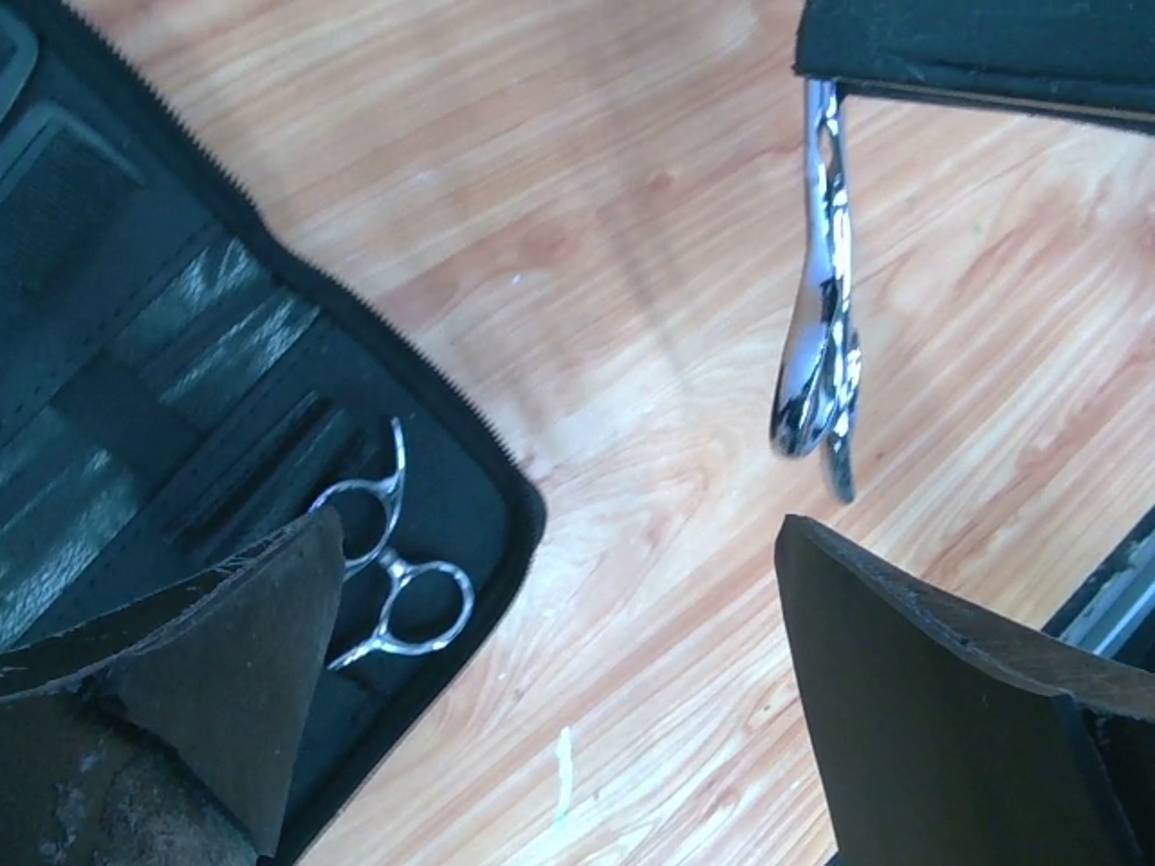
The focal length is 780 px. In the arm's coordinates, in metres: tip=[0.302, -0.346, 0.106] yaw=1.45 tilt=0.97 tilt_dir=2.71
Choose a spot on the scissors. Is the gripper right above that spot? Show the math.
Scissors: pixel (385, 491)
Spot straight below the gripper: (442, 504)
Gap right in the picture: about -0.016 m
Gap up in the picture: about 0.003 m
Picture right, in the arm's axes = (cos(yaw), sin(yaw)) = (cos(1.45), sin(1.45)) = (0.121, 0.993)
Picture up, in the arm's axes = (-sin(yaw), cos(yaw)) = (-0.993, 0.121)
Move = gap right * picture right + gap up * picture up = -0.016 * (0.121, 0.993) + 0.003 * (-0.993, 0.121) = (-0.005, -0.016) m
Target = tip + move = (0.302, -0.346) + (-0.005, -0.016) = (0.297, -0.362) m
Length of the move = sqrt((-0.005)^2 + (-0.016)^2) = 0.017 m
Lined up (within 0.02 m)? 0.017 < 0.02, so yes
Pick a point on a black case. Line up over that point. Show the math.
Black case: pixel (60, 320)
Spot straight below the gripper: (442, 504)
Gap right in the picture: about -0.094 m
Gap up in the picture: about 0.045 m
Picture right, in the arm's axes = (cos(yaw), sin(yaw)) = (cos(1.45), sin(1.45)) = (0.121, 0.993)
Picture up, in the arm's axes = (-sin(yaw), cos(yaw)) = (-0.993, 0.121)
Move = gap right * picture right + gap up * picture up = -0.094 * (0.121, 0.993) + 0.045 * (-0.993, 0.121) = (-0.056, -0.088) m
Target = tip + move = (0.302, -0.346) + (-0.056, -0.088) = (0.246, -0.434) m
Length of the move = sqrt((-0.056)^2 + (-0.088)^2) = 0.104 m
Lined up to begin with (within 0.02 m)? 0.104 >= 0.02, so no
